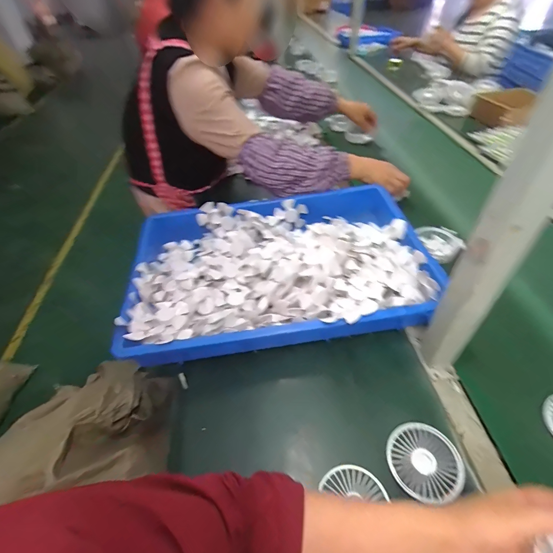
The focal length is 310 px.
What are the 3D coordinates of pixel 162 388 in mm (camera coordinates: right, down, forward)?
(-391, 385, 1073)

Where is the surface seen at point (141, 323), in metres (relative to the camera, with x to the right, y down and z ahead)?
(-0.225, 0.078, 0.522)

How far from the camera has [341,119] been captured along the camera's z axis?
1.177m

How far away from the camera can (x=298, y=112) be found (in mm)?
1034

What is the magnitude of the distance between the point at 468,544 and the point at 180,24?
1018 mm

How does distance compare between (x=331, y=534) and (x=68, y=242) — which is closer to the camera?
(x=331, y=534)

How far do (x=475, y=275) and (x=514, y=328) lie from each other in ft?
1.219

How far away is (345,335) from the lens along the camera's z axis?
1.774 feet

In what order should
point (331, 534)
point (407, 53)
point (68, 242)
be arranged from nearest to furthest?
point (331, 534)
point (407, 53)
point (68, 242)

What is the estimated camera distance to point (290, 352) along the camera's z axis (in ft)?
1.785

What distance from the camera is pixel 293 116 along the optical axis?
3.464ft

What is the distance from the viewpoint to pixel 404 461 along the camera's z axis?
412mm

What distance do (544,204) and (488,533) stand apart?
29.5 centimetres

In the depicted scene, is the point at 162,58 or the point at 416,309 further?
the point at 162,58

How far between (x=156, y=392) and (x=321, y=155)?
35.89 inches

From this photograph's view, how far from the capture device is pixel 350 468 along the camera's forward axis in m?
0.410

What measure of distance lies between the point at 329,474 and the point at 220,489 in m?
0.154

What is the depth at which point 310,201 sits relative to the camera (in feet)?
2.405

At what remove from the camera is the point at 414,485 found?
15.52 inches

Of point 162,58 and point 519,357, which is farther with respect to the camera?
point 162,58

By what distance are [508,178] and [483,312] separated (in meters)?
0.185

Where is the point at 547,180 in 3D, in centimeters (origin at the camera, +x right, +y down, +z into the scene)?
(23.7, -8.4, 27.4)

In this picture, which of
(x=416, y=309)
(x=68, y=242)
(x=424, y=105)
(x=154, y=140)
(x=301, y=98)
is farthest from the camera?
(x=68, y=242)
